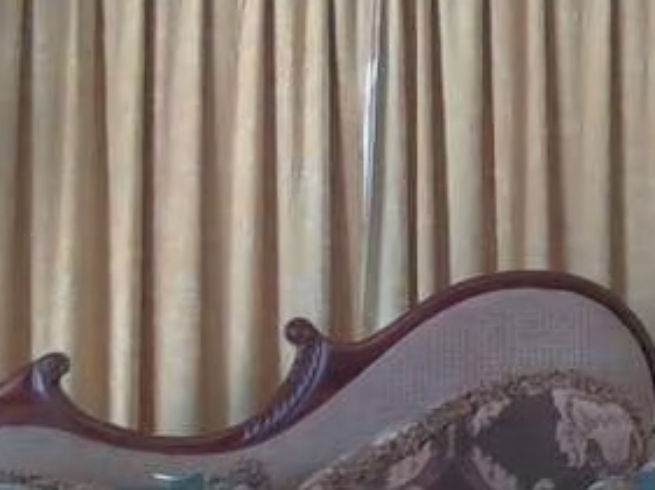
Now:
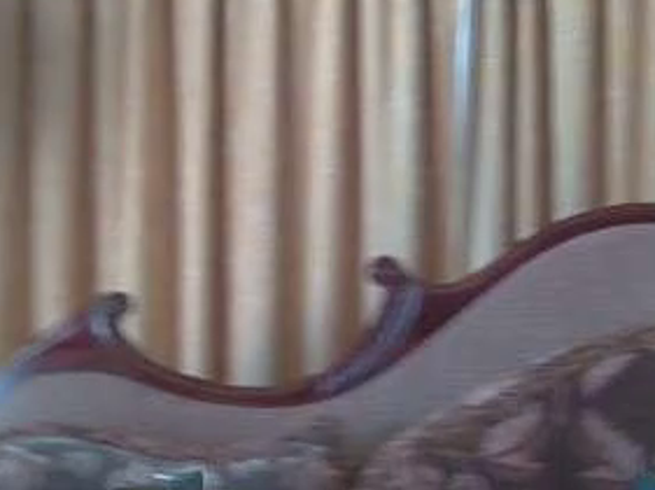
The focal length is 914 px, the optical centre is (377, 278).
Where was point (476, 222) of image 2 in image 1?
[379, 287]
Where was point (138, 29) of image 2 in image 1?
[72, 112]
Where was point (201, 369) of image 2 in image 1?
[129, 423]
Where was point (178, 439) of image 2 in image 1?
[115, 484]
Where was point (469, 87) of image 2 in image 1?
[373, 168]
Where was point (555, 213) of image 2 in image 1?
[449, 279]
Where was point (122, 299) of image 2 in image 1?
[61, 358]
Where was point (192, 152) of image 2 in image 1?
[121, 225]
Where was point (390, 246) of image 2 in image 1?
[303, 309]
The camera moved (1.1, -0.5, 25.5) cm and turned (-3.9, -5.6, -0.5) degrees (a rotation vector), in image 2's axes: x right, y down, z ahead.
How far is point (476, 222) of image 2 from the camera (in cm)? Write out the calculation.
In image 1: (379, 287)
Lens distortion: small
Corrected for the turn = (379, 287) rotated by (3.9, 5.6, 0.5) degrees = (469, 225)
Disparity in x = 469 - 476 = -7 px, too small to triangulate
Depth ≈ 227.0 cm
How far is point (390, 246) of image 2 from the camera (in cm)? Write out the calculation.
In image 1: (303, 309)
Lens distortion: small
Corrected for the turn = (303, 309) rotated by (3.9, 5.6, 0.5) degrees = (393, 246)
Disparity in x = 393 - 390 = 3 px, too small to triangulate
Depth ≈ 226.7 cm
